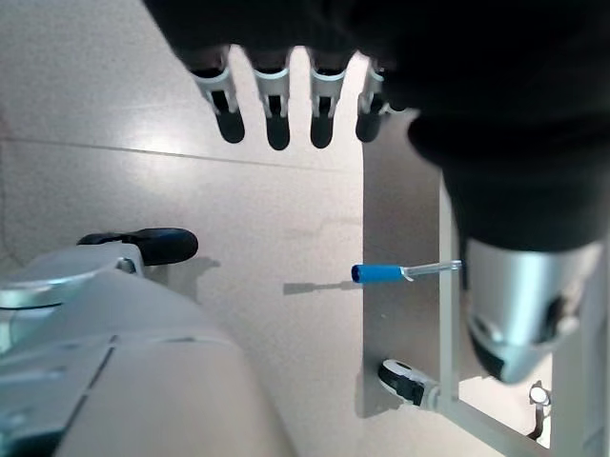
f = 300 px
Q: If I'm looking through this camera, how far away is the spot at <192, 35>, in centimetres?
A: About 7.5 centimetres
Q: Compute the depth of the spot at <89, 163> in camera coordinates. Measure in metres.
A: About 0.532 metres
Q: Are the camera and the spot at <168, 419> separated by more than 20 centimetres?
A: No
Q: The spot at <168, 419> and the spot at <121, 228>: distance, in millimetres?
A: About 560 millimetres
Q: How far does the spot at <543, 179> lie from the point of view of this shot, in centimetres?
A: About 6.5 centimetres
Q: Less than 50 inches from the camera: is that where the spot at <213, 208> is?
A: Yes
